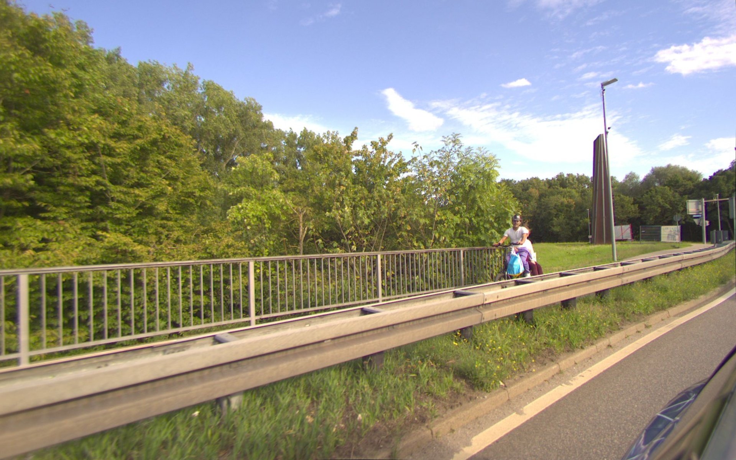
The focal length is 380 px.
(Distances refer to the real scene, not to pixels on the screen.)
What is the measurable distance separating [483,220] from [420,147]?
2583 millimetres

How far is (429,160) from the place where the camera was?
361 inches

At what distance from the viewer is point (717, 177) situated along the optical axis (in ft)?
235

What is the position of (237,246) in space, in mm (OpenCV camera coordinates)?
(-3745, 592, 11364)

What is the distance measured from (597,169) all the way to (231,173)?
45.1 meters

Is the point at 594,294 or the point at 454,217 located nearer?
the point at 594,294

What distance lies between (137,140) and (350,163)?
6.87 meters

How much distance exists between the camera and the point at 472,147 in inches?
382

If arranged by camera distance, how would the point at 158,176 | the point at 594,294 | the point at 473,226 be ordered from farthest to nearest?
the point at 158,176, the point at 473,226, the point at 594,294

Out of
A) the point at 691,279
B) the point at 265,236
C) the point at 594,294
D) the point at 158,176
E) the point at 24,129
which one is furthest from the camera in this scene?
the point at 265,236

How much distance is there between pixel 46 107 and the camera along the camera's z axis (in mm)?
7835

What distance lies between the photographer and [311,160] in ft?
43.6

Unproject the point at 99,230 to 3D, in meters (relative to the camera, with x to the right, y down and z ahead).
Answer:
(-6.32, 0.11, 9.11)

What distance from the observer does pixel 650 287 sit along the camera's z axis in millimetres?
7331

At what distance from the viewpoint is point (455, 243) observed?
30.4 feet

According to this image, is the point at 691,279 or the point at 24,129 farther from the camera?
the point at 691,279

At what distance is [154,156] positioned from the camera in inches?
434

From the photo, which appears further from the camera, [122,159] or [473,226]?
[473,226]

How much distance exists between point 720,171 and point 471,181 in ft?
301

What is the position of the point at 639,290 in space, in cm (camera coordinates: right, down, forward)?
(522, 118, 718)

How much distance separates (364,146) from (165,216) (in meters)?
6.80

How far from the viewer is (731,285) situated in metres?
9.45

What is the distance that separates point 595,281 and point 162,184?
11.2 meters
